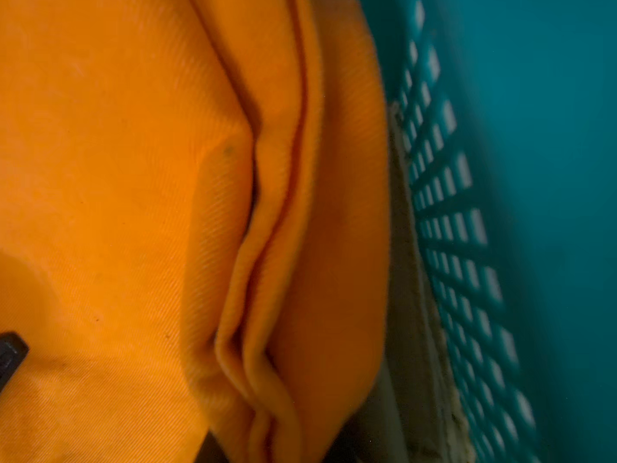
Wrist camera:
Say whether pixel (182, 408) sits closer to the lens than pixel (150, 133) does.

No.

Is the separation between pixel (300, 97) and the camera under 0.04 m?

No.

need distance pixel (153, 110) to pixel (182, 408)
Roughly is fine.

I'd say 0.11 m.

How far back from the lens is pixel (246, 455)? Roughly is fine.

It's about 0.06 m away.

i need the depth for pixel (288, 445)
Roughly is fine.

The camera is 0.07 m from pixel (288, 445).

